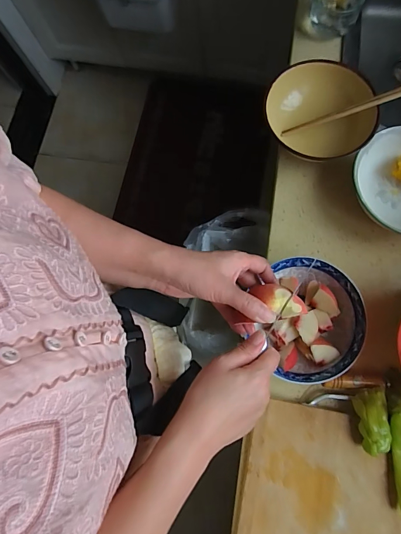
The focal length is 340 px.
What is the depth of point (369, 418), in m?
0.451
